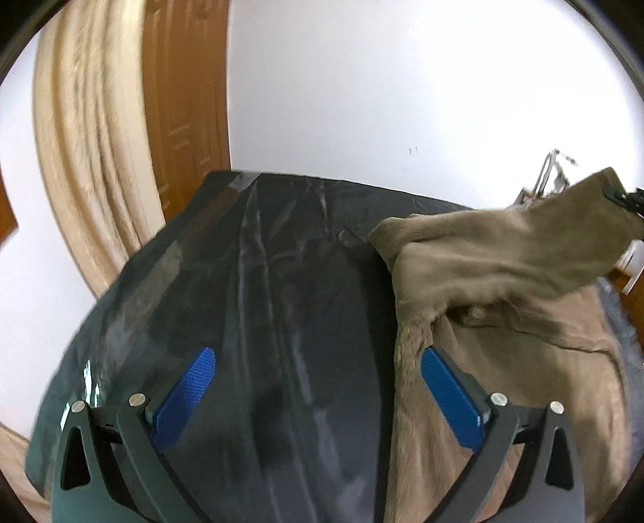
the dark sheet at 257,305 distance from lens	24.1 cm.
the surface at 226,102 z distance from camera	119.3 cm.
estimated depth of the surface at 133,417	5.0 cm.
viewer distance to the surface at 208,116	109.5 cm.
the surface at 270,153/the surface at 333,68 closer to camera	The surface at 333,68.
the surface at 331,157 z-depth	140.5 cm.
